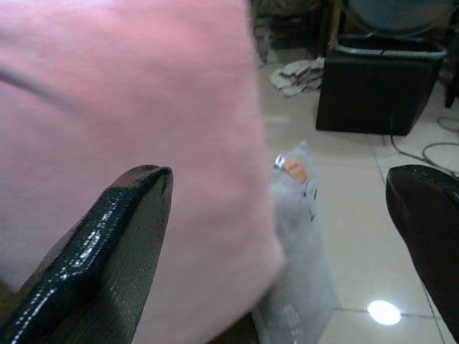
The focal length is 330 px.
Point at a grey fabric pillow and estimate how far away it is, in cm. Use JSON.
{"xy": [293, 314], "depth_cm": 59.0}
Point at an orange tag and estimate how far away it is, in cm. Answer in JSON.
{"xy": [293, 166], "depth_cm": 60.6}
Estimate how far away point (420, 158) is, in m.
1.146
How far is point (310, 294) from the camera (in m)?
0.606
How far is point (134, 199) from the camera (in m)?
0.072
